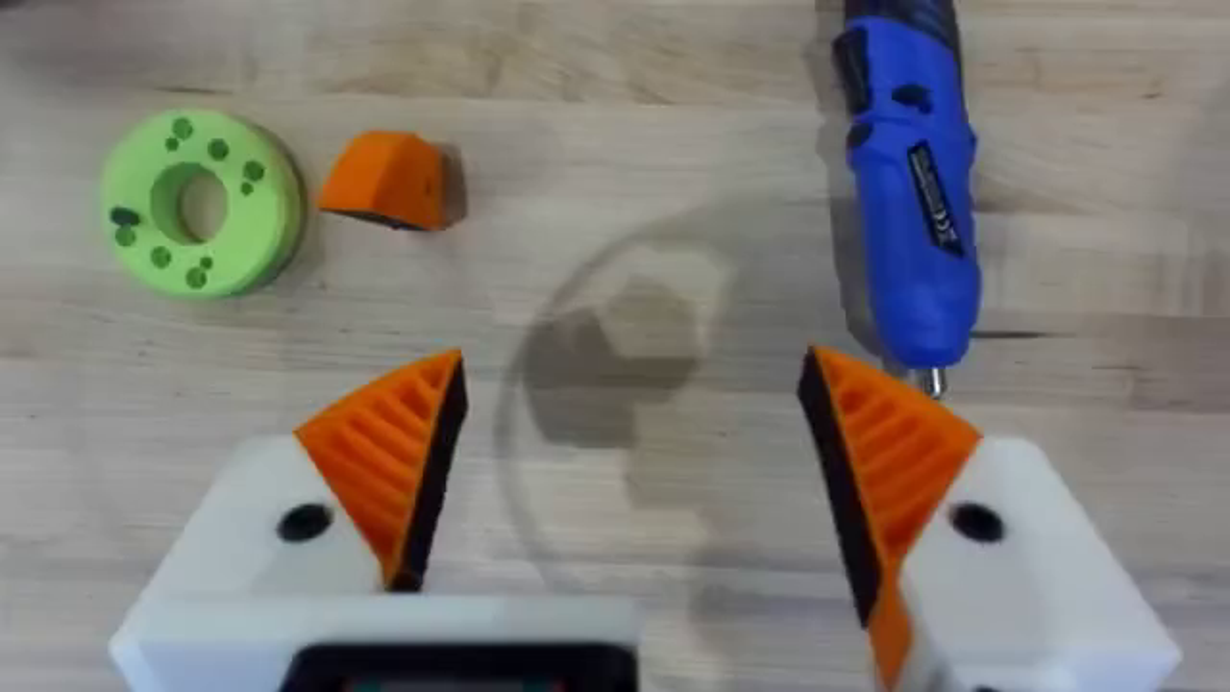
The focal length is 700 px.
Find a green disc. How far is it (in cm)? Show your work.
Pixel: (185, 145)
Edge pixels: (102, 203), (300, 203)
Span in the image = 300 - 102 = 198 px
Physical span ≈ 9.1 cm
Distance from the camera = focal length · physical span / span in the image = 700 · 9.1 / 198 = 32.2 cm
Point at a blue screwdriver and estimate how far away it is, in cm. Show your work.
Pixel: (911, 143)
Edge pixels: (860, 203), (966, 188)
Span in the image = √((966 - 860)² + (203 - 188)²) = 107 px
Physical span ≈ 4.3 cm
Distance from the camera = focal length · physical span / span in the image = 700 · 4.3 / 107 = 28.1 cm
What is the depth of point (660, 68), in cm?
33.7
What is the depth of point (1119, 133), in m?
0.332
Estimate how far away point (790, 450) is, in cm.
34.7
